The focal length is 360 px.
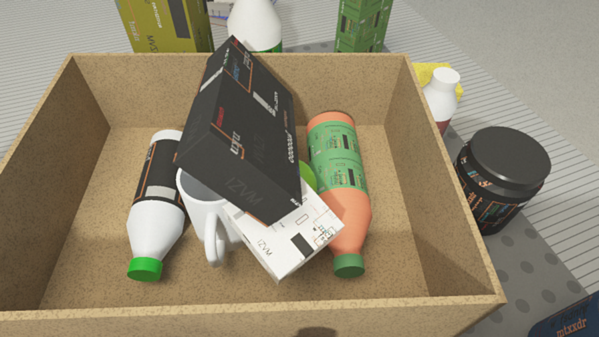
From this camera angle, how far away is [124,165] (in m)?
0.462

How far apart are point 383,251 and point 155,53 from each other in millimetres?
348

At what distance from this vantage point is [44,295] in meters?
0.356

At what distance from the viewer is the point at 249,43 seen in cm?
42.5

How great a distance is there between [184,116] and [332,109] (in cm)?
20.4

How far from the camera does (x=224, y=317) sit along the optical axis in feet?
0.807

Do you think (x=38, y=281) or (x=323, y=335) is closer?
(x=323, y=335)

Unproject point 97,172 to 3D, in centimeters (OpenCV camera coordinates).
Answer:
(-25.6, 0.5, 45.4)

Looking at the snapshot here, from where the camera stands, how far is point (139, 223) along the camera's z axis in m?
0.352

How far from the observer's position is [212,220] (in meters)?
0.320

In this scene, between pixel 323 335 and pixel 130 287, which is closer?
pixel 323 335

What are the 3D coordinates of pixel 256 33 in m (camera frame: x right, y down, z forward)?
(-0.050, -0.157, 0.417)

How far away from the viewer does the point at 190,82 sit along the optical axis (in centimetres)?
44.9

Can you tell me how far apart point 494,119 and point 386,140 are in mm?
182

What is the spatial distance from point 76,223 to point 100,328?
0.197 m

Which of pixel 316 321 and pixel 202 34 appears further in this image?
pixel 202 34

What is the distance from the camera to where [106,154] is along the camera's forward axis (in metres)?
0.473
